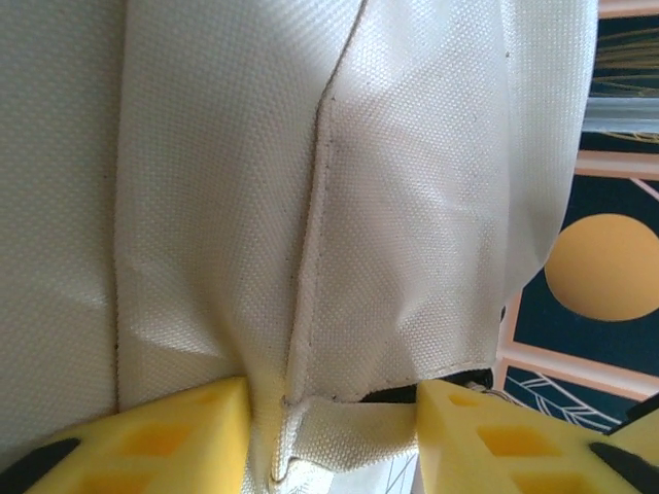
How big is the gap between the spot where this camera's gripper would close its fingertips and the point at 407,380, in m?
0.017

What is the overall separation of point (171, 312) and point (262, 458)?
0.129ft

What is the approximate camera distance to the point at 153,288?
0.236 feet

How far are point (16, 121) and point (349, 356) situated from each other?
0.070 metres

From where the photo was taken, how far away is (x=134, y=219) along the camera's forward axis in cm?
6.9

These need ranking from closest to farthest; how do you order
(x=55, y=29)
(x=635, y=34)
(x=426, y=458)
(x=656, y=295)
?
(x=55, y=29) → (x=426, y=458) → (x=635, y=34) → (x=656, y=295)

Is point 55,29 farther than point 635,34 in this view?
No

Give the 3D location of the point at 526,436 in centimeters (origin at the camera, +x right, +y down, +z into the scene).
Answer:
(3.5, 3.3, 7.0)

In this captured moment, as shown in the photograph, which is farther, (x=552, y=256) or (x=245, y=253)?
(x=552, y=256)

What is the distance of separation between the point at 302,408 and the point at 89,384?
0.040 meters

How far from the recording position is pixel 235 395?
0.078 m

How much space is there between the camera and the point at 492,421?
0.071 meters

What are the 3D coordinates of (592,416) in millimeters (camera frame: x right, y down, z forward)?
(430, 271, 653)

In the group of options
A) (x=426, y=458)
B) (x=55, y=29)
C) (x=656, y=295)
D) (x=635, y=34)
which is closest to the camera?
(x=55, y=29)

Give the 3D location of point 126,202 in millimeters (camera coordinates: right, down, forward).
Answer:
(-34, -8, 68)

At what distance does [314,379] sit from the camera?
0.274 ft

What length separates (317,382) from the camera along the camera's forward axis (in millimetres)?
84

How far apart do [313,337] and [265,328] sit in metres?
0.011

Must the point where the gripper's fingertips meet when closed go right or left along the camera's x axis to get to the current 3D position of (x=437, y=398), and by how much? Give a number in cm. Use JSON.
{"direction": "right", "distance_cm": 2.1}

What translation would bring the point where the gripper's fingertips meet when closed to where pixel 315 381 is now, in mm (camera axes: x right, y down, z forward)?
(-4, -7, -10)

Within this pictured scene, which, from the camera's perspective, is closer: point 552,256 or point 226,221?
point 226,221

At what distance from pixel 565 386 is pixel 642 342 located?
13.5 cm

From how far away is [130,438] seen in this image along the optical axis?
67 millimetres

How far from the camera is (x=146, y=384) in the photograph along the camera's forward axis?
0.250ft

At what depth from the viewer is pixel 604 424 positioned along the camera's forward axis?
646mm

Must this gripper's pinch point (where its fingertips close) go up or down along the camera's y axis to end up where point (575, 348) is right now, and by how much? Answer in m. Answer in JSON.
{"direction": "down", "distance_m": 0.132}
